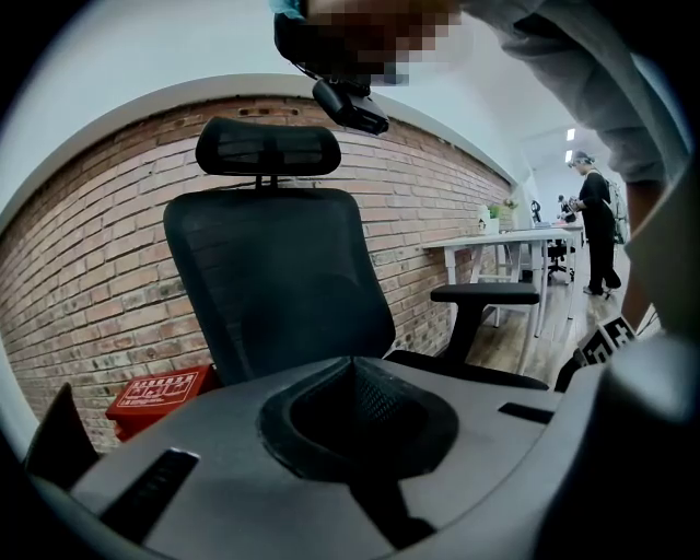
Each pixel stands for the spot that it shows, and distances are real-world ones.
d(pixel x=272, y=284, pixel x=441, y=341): 111 centimeters.
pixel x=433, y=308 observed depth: 91 centimeters.
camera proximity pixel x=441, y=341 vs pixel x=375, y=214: Pixel x=375, y=214.
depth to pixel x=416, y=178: 78 centimeters.
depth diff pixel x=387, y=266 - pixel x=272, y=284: 36 centimeters.
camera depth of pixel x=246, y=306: 34 centimeters.
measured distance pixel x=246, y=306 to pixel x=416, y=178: 96 centimeters.
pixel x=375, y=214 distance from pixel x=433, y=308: 65 centimeters.
